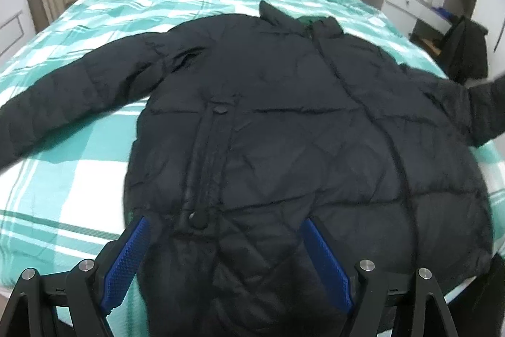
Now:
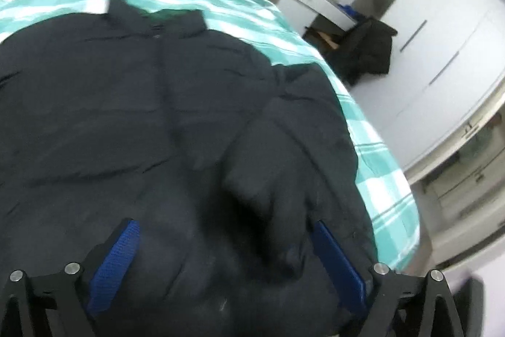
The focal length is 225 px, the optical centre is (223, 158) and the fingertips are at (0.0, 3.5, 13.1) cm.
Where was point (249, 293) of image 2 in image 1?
[421, 214]
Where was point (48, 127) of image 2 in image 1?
[258, 82]
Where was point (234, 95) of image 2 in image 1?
[382, 80]
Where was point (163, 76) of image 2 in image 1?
[330, 62]
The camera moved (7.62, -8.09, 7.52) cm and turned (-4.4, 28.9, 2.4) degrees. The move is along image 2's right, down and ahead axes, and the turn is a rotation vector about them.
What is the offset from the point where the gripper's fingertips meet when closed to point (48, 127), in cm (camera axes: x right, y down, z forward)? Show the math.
Match in image 1: (258, 82)
Lens distortion: too large to triangulate
Depth ≈ 16.3 cm
Right of the camera ≈ -16.5 cm
Down from the camera ≈ -2.9 cm
From the fingertips = (right, down, depth) - fingertips = (-16.5, -2.9, 16.3) - (0.0, 3.5, 13.1) = (-16.5, -6.4, 3.2) cm
Between the fingers? no
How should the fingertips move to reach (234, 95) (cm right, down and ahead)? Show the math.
Match in image 1: (382, 80)
Lens distortion: too large to triangulate
Depth ≈ 30.3 cm
Right of the camera ≈ 1.5 cm
Down from the camera ≈ -8.8 cm
From the fingertips = (right, down, depth) - fingertips = (1.5, -8.8, 30.3) - (0.0, 3.5, 13.1) = (1.5, -12.3, 17.2) cm
Between the fingers? no
